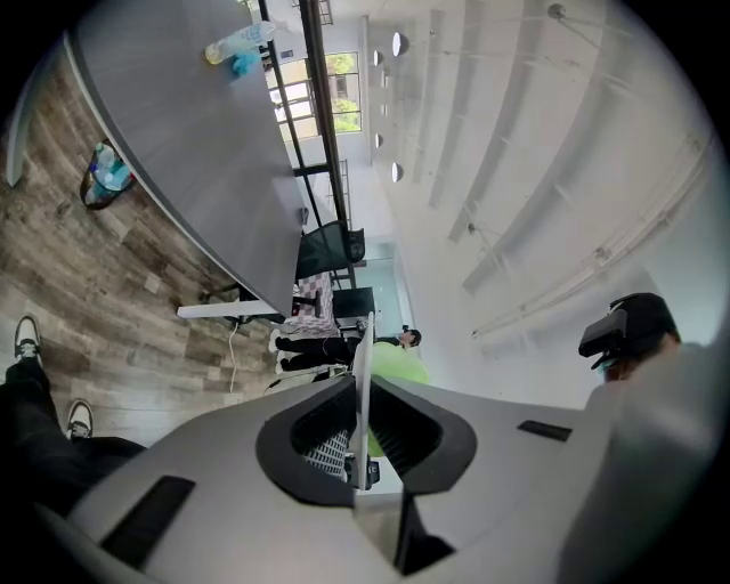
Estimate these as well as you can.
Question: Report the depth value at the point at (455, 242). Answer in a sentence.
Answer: The point at (455, 242) appears at a camera distance of 4.19 meters.

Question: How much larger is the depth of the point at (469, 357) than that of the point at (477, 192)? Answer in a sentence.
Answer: Compared with the point at (477, 192), the point at (469, 357) is farther from the lens by 0.49 meters.

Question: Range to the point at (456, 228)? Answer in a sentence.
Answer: The camera sees the point at (456, 228) at a depth of 3.97 meters.

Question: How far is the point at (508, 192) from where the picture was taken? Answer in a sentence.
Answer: From where the picture was taken, the point at (508, 192) is about 2.30 meters away.

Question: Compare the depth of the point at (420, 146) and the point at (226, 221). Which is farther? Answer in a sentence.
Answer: Between the point at (420, 146) and the point at (226, 221), the more distant from the lens is the point at (420, 146).

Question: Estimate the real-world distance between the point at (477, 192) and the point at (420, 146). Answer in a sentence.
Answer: As the crow flies, the point at (477, 192) to the point at (420, 146) is 2.74 meters.

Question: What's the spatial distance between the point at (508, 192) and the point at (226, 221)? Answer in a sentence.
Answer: Between the point at (508, 192) and the point at (226, 221), the distance is 3.86 meters.

